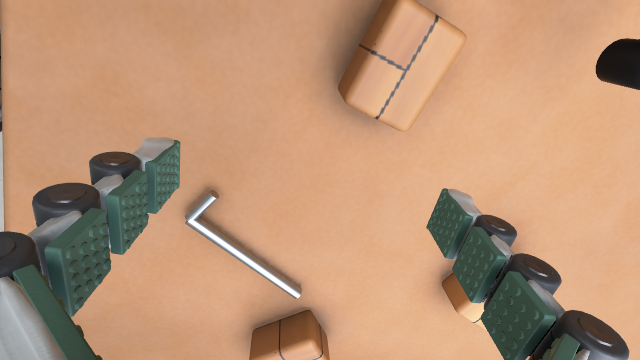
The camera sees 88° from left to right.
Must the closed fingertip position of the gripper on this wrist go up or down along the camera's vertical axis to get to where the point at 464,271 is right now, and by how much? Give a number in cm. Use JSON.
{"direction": "down", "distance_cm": 3.2}

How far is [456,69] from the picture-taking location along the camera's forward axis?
0.865 feet

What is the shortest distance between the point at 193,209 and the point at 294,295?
0.139 metres

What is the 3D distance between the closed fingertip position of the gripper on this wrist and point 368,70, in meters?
0.104

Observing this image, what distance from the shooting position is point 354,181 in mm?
303

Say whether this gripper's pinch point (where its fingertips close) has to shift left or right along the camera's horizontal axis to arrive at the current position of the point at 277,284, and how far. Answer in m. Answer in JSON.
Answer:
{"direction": "left", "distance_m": 0.040}

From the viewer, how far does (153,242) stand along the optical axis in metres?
0.316

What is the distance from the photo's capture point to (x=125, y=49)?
0.237 meters

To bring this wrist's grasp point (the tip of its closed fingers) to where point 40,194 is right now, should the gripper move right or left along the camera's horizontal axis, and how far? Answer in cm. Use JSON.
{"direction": "left", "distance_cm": 7.1}

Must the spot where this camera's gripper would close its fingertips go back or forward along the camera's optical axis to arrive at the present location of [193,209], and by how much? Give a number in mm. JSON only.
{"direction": "forward", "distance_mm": 143}

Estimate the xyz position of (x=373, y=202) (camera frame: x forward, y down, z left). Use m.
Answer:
(0.316, 0.022, -0.051)

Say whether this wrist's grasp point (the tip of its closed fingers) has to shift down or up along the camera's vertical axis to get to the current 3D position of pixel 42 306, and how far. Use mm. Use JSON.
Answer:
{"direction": "down", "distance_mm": 20}

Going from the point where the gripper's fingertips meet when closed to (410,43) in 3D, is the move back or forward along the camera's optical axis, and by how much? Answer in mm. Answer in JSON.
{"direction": "forward", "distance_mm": 59}

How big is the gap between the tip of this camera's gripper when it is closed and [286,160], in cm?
14.2

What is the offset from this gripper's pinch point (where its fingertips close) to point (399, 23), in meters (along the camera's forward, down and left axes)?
(0.053, -0.099, -0.052)

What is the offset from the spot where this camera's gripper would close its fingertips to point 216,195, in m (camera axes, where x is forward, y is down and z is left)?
(0.142, 0.011, 0.088)

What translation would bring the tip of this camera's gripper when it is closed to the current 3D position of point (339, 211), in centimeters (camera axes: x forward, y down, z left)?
(16.8, 2.7, -2.2)

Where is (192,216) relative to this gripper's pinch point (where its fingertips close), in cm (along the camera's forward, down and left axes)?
(14.4, 2.9, 11.0)
